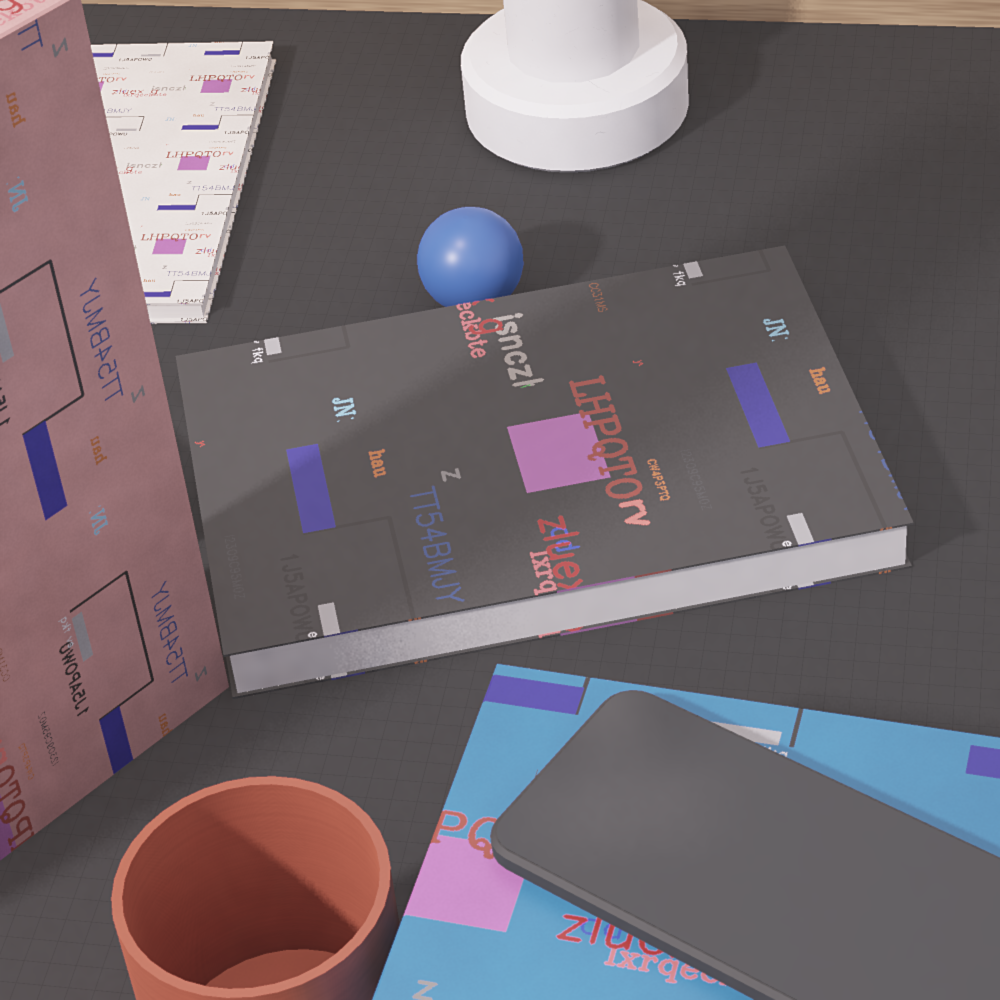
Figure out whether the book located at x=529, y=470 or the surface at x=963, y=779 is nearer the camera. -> the surface at x=963, y=779
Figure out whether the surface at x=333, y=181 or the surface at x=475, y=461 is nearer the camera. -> the surface at x=475, y=461
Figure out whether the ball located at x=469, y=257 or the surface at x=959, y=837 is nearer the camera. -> the surface at x=959, y=837
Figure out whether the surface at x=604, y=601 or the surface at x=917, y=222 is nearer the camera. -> the surface at x=604, y=601
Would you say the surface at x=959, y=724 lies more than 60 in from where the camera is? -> no
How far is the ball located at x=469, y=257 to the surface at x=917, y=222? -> 7.6 in
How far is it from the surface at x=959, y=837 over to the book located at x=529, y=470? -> 10.8 in
